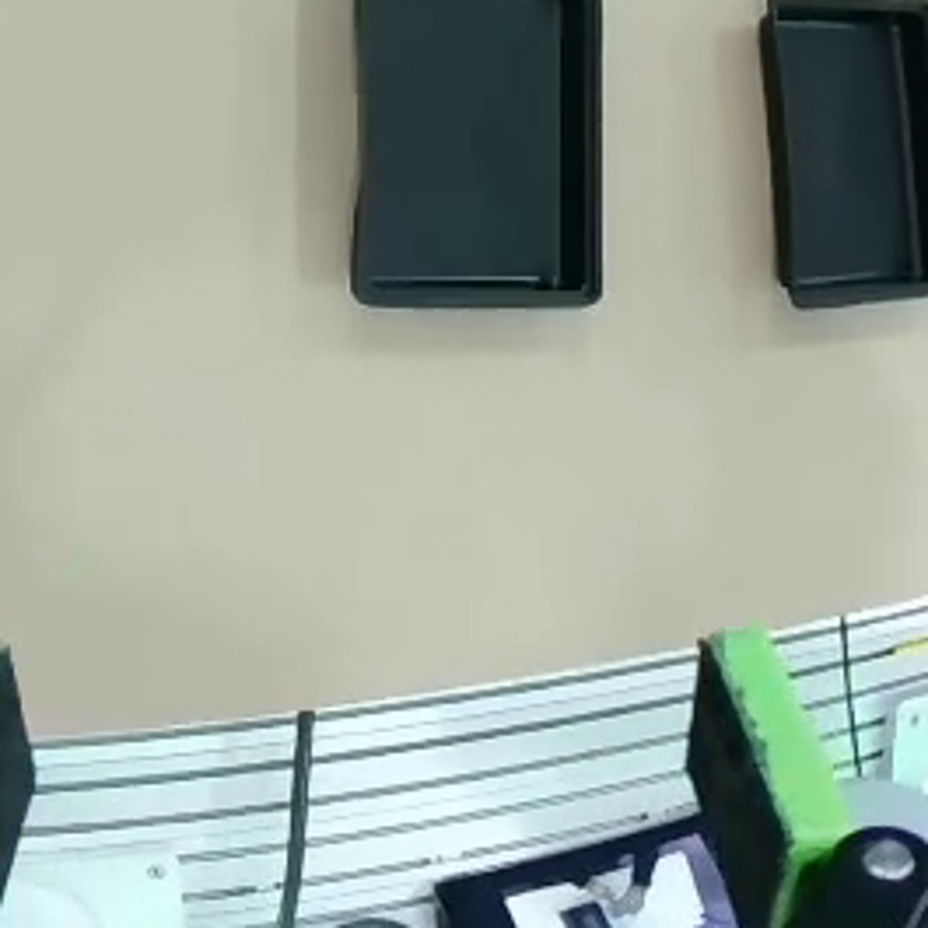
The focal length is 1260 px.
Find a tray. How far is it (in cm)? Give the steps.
Position in the image: (478, 36)
Edges: (362, 120), (600, 120)
Apparent span = 600 - 362 = 238 px
Real span: about 12.9 cm
Depth = focal length * real span / apparent span = 1260 * 12.9 / 238 = 68.3 cm
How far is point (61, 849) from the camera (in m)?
0.730
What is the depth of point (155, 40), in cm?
62.3
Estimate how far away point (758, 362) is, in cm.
73.0
